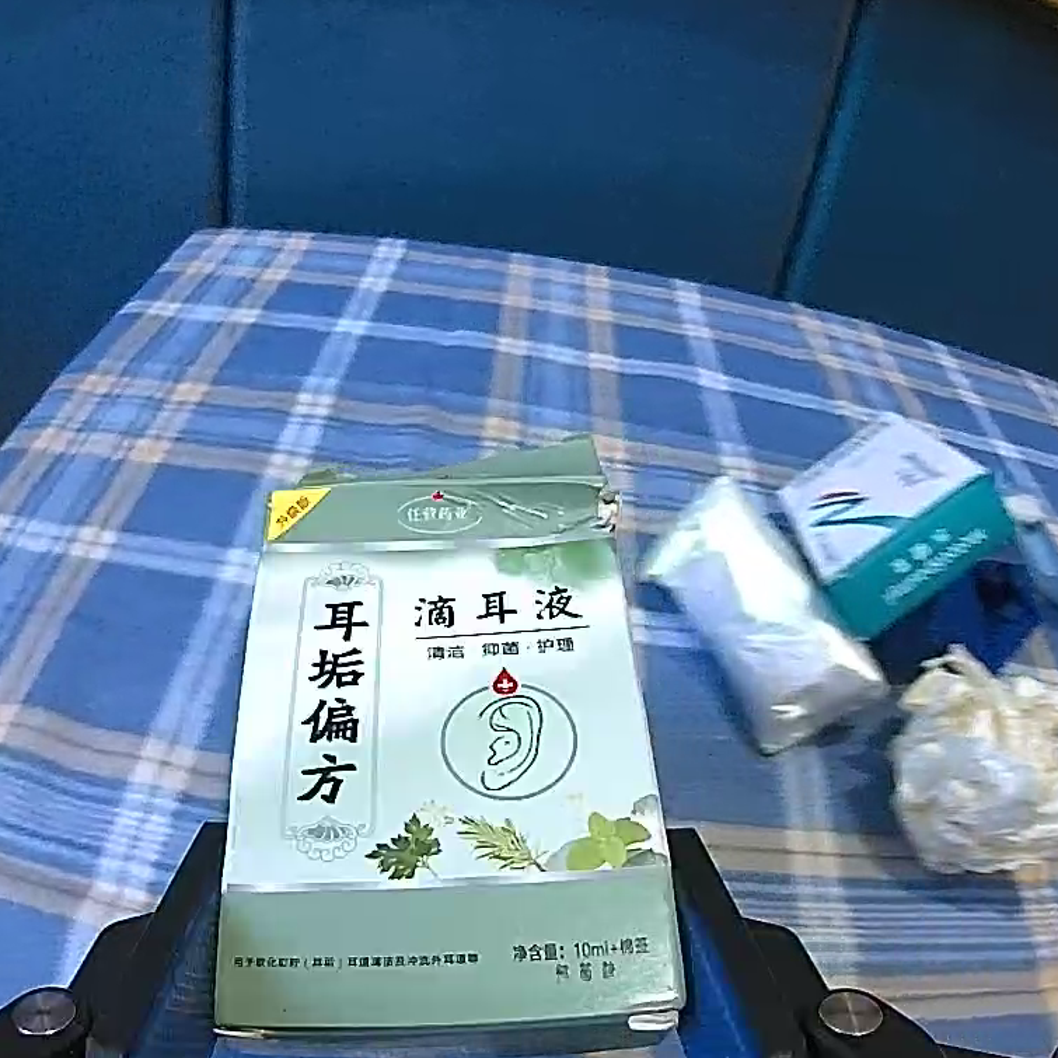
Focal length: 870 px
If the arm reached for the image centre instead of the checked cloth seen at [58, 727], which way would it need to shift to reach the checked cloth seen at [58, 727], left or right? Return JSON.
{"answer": "left"}
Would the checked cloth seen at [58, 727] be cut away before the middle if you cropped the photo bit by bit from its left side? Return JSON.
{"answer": "yes"}
